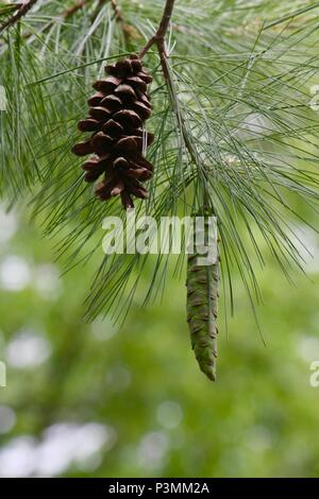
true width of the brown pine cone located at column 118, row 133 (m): 0.065
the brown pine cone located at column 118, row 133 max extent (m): 0.127
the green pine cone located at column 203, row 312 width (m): 0.024
